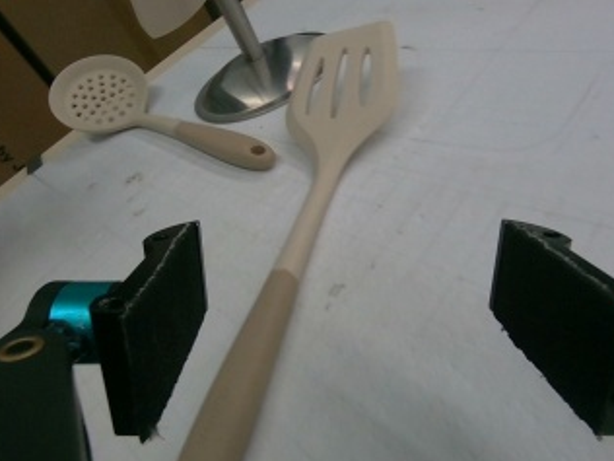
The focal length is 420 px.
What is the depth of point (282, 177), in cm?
28.2
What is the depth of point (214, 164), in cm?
32.7
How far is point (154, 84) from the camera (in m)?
0.51
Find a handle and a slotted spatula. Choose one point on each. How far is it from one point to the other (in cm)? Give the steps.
Handle: pixel (218, 440), depth ≈ 15.8 cm
Slotted spatula: pixel (342, 98), depth ≈ 27.0 cm
Difference across the image ≈ 17.3 cm
Depth difference = 27.0 − 15.8 = 11.2 cm
Total distance = √(difference across the image² + depth difference²) = √(17.3² + 11.2²) = 20.6 cm
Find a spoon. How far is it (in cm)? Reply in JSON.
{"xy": [98, 96], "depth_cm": 46.1}
